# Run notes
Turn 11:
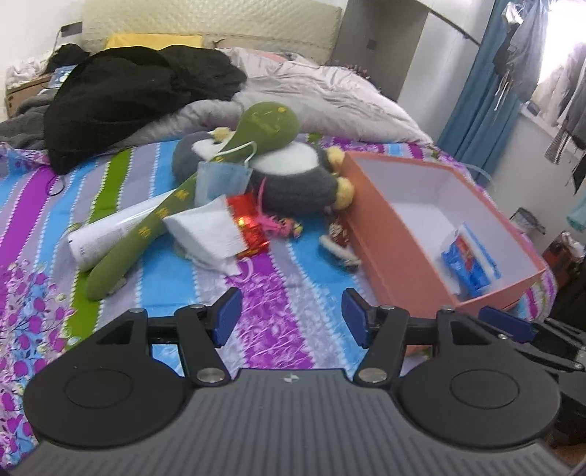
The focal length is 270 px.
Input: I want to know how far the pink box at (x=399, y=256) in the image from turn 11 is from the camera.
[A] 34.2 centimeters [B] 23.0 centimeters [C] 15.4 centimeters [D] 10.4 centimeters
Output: [A] 34.2 centimeters
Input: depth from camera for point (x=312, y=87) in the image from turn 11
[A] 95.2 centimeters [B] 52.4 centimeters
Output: [A] 95.2 centimeters
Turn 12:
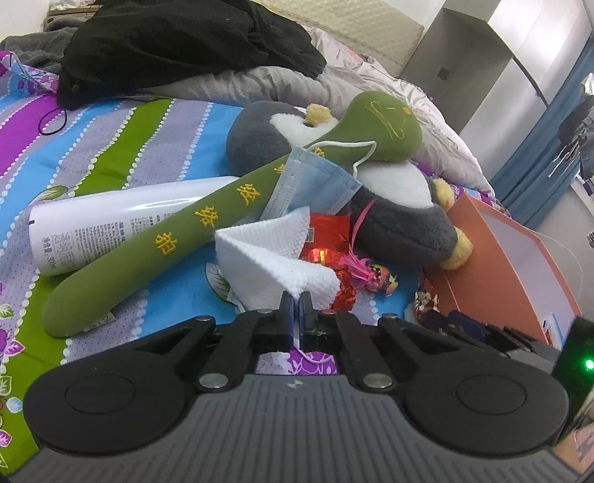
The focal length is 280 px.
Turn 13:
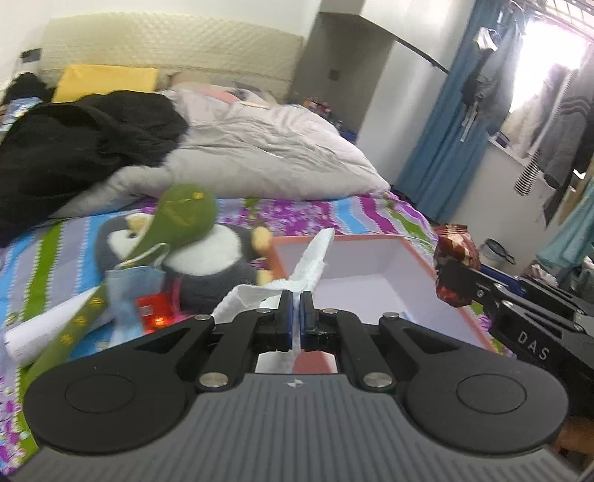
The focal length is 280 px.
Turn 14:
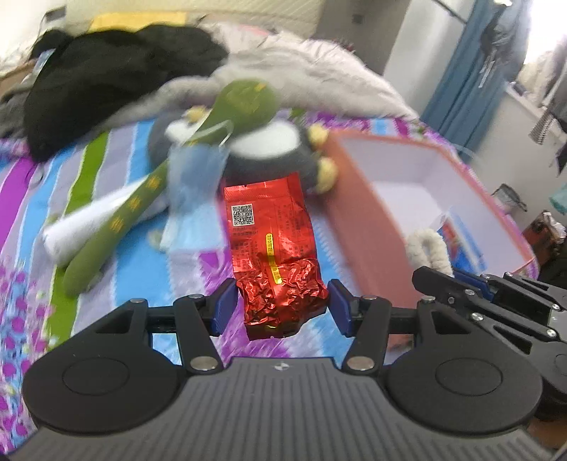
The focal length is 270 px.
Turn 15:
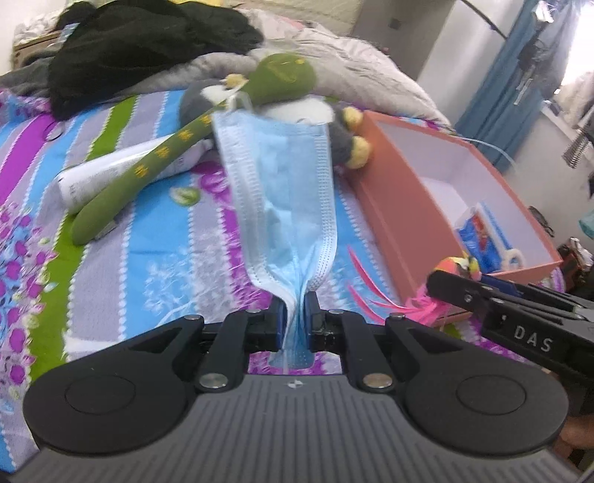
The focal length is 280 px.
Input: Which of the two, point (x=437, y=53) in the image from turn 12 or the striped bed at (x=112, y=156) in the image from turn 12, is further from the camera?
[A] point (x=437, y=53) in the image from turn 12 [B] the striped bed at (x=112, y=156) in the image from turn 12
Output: [A] point (x=437, y=53) in the image from turn 12
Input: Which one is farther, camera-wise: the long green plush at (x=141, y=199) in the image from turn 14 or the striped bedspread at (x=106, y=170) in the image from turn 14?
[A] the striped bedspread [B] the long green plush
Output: [A] the striped bedspread
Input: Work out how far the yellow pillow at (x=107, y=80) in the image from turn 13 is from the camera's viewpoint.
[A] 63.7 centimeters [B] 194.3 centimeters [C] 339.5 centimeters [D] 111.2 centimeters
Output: [D] 111.2 centimeters
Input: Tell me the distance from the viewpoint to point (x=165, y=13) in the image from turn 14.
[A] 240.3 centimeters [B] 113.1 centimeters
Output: [B] 113.1 centimeters
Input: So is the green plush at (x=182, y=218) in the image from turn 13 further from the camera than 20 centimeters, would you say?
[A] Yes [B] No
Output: [A] Yes
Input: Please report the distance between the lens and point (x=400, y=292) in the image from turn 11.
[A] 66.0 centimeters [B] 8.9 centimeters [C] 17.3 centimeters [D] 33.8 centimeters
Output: [D] 33.8 centimeters
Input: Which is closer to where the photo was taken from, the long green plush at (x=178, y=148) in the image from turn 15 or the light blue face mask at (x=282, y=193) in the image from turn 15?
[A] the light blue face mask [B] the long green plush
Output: [A] the light blue face mask
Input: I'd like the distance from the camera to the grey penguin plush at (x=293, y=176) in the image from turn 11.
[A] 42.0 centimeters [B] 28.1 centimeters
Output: [A] 42.0 centimeters
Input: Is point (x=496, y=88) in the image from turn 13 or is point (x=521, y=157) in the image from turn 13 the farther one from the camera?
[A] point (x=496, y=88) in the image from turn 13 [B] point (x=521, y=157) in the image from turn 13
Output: [B] point (x=521, y=157) in the image from turn 13
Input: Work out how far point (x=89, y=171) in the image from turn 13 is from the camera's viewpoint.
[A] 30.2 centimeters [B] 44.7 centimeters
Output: [B] 44.7 centimeters
